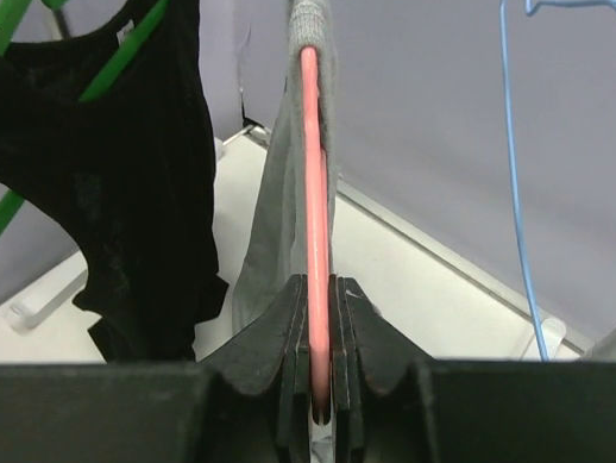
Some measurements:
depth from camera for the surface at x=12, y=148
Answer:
23.2 cm.
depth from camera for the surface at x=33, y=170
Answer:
25.0 cm.
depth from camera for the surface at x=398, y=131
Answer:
60.8 cm.
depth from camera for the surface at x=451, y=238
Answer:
66.7 cm.
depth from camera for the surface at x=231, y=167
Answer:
74.2 cm.
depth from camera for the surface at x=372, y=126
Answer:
63.3 cm.
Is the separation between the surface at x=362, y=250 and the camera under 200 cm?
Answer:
Yes.
